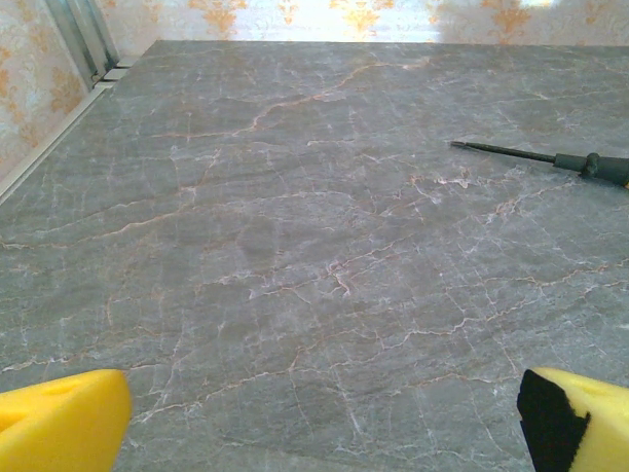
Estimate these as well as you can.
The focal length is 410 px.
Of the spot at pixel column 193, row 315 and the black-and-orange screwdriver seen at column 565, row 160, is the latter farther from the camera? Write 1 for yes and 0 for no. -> 1
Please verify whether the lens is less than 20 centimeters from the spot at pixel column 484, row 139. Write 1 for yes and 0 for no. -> 0
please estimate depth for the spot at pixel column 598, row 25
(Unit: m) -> The camera is 0.375 meters from the spot at pixel column 598, row 25.
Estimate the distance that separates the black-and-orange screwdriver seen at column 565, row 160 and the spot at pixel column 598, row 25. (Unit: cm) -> I get 21.8 centimeters.
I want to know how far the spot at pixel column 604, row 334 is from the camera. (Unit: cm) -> The depth is 18.2 centimeters.
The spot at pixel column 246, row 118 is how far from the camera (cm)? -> It's 32.0 centimeters away.
